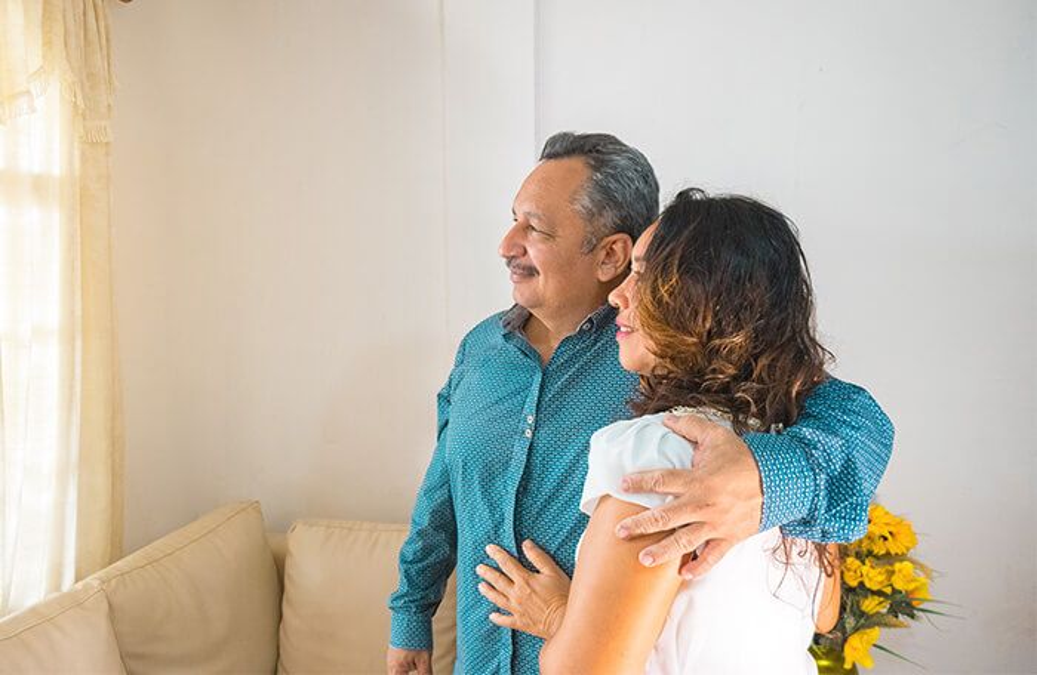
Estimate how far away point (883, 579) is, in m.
1.809
